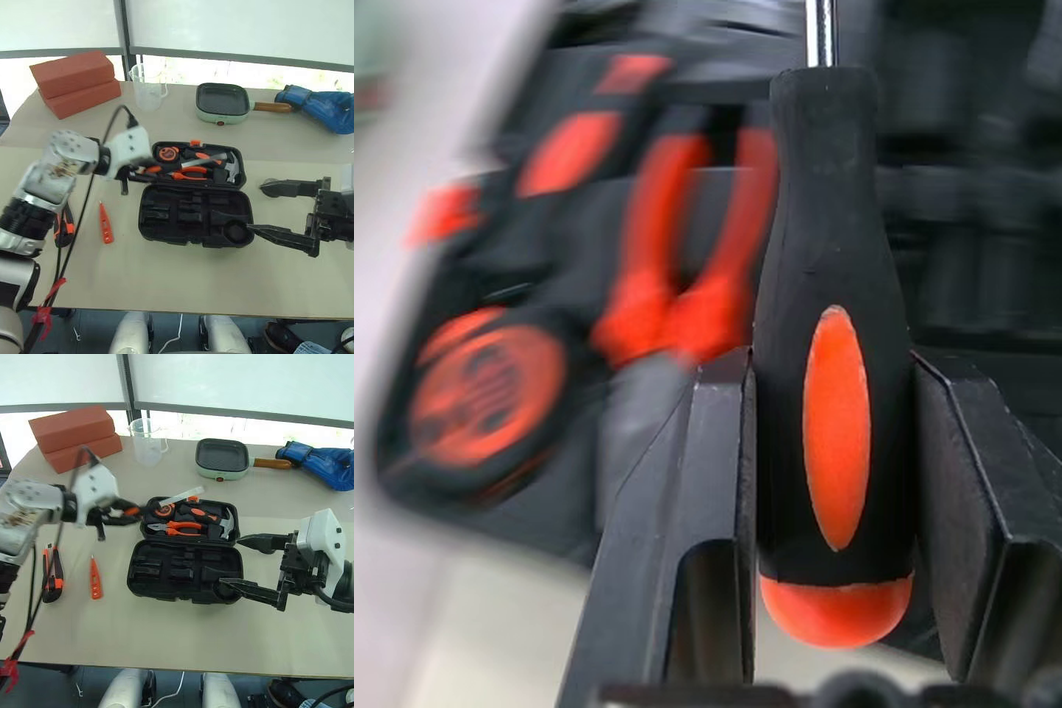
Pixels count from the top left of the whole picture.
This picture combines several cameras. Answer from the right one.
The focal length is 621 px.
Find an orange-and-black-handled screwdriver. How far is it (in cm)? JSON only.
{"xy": [827, 349], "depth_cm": 7.8}
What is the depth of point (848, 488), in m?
0.08
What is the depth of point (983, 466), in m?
0.06
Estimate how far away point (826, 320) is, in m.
0.08
